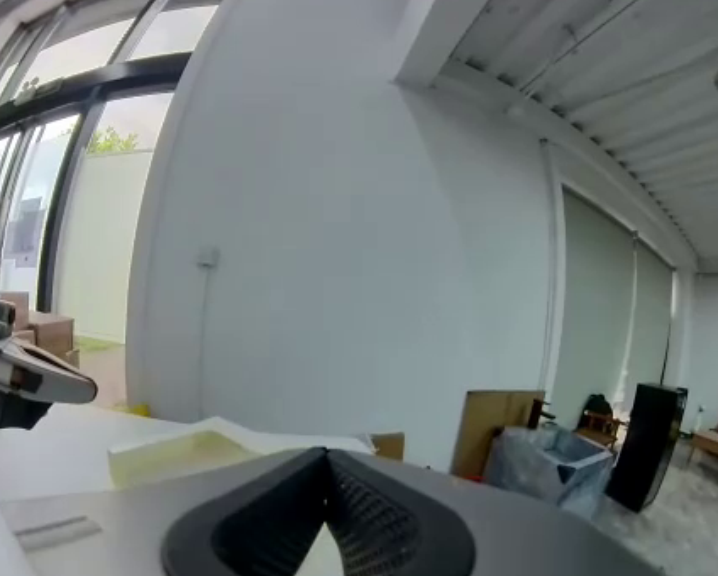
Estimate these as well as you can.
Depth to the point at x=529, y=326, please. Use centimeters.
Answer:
Looks like 140.7 centimeters.
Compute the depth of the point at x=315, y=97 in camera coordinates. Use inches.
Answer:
The depth is 46.5 inches.
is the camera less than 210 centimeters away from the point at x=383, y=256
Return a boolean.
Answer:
true
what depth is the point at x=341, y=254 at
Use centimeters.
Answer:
Approximately 114.9 centimeters.
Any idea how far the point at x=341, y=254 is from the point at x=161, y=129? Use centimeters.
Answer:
Close to 112.5 centimeters.
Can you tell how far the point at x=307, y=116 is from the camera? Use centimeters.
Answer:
The depth is 116.3 centimeters.
